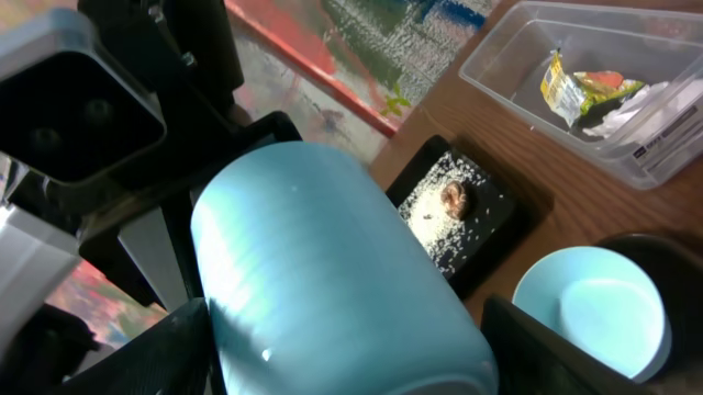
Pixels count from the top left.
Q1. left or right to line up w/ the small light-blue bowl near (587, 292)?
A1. right

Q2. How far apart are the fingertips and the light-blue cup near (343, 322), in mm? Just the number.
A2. 26

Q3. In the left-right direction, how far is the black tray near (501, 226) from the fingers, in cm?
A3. 17.7 to the right

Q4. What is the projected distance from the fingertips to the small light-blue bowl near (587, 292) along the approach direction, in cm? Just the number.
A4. 19.8

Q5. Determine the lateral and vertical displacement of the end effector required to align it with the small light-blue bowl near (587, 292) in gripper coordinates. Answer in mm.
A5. 226 to the right / 153 down

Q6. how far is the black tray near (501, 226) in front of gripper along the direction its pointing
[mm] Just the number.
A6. 293

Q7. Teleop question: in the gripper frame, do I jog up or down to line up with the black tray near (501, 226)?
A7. down

